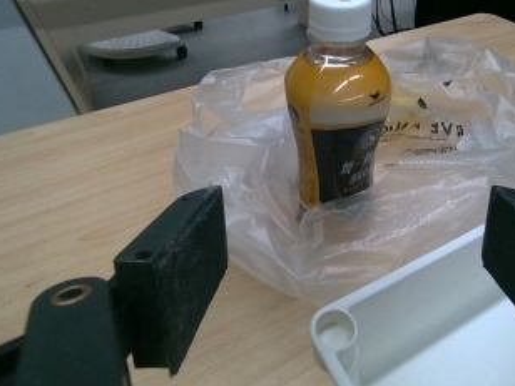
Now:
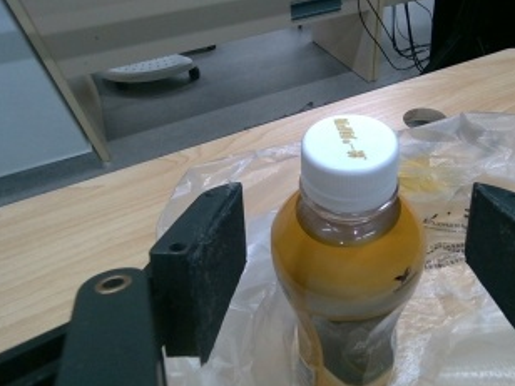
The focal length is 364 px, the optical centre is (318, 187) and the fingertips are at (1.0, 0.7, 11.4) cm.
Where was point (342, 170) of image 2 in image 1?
[335, 7]
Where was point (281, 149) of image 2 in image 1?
[283, 62]
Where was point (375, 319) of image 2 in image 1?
[357, 131]
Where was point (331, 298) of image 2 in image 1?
[327, 109]
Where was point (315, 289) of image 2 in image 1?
[315, 104]
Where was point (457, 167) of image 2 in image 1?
[423, 80]
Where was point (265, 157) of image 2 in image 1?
[270, 69]
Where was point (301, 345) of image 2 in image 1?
[302, 188]
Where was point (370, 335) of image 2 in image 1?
[354, 151]
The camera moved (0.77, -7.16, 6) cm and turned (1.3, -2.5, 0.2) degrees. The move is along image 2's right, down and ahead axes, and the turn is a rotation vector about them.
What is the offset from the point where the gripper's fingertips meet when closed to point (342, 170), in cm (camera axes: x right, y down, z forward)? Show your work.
In image 1: (335, 7)
Lens distortion: small
With the camera's turn undone = (335, 7) rotated by (-1.3, 2.5, -0.2) degrees = (350, 17)
Shift in y = 17 − 170 = -153 px
Pixels from centre = 17 − 187 = -170 px
Depth = (focal length × move down − pixels from centre × move ahead) / shift = (364 × (-7.16) − (-170) × 6) / (-153) = (-2606.24 − (-1020)) / (-153) = -1586.24 / (-153) = 10.4 cm
Right of the camera = (x − centre x) × depth / focal length = (342 − 318) × 10.4 / 364 = 0.7 cm
Down from the camera = (y − centre y) × depth / focal length = (170 − 187) × 10.4 / 364 = -0.5 cm
Offset = (right, down, depth) − fingertips = (0.7, -0.5, 10.4) − (1.0, 0.7, 11.4) = (-0.3, -1.2, -1.0) cm
Between the fingers? maybe
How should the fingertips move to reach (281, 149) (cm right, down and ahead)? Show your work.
In image 1: (283, 62)
Lens distortion: small
With the camera's turn undone = (283, 62) rotated by (-1.3, 2.5, -0.2) degrees = (299, 72)
Shift in y = 72 − 149 = -77 px
Pixels from centre = 72 − 187 = -115 px
Depth = (focal length × move down − pixels from centre × move ahead) / shift = (364 × (-7.16) − (-115) × 6) / (-77) = (-2606.24 − (-690)) / (-77) = -1916.24 / (-77) = 24.9 cm
Right of the camera = (x − centre x) × depth / focal length = (281 − 318) × 24.9 / 364 = -2.5 cm
Down from the camera = (y − centre y) × depth / focal length = (149 − 187) × 24.9 / 364 = -2.6 cm
Offset = (right, down, depth) − fingertips = (-2.5, -2.6, 24.9) − (1.0, 0.7, 11.4) = (-3.5, -3.3, 13.5) cm
Between the fingers? no
